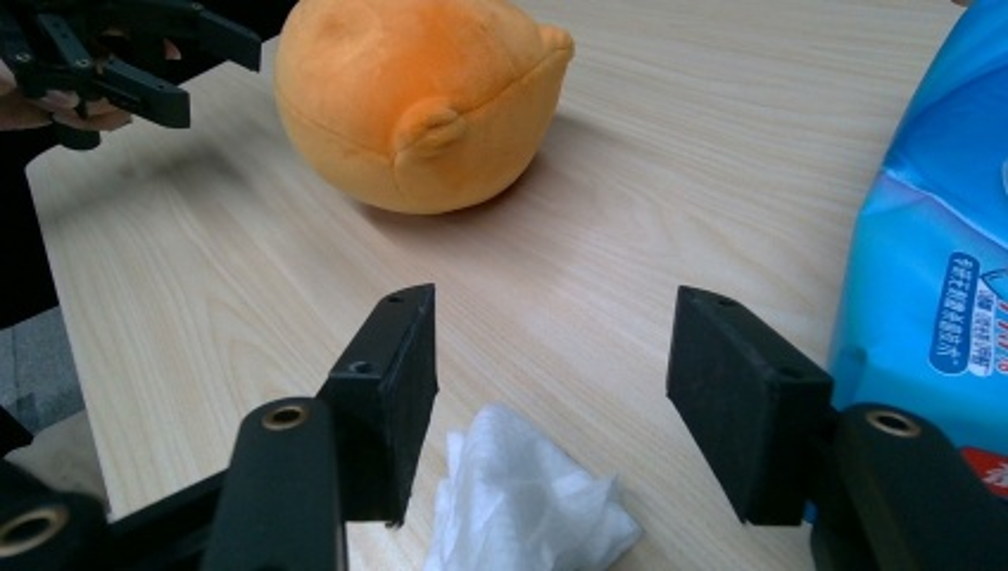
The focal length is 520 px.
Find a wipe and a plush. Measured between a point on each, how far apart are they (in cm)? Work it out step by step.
Wipe: at (918, 353), depth ≈ 11.0 cm
Plush: at (417, 82), depth ≈ 20.3 cm
Gap in the image plane ≈ 15.5 cm
Depth gap = 20.3 - 11.0 = 9.3 cm
Distance = sqrt(gap in the image plane^2 + depth gap^2) = sqrt(15.5^2 + 9.3^2) = 18.1 cm
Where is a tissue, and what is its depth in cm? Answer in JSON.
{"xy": [531, 517], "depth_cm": 13.5}
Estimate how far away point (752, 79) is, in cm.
30.0
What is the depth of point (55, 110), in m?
0.31
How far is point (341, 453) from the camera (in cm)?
7.2
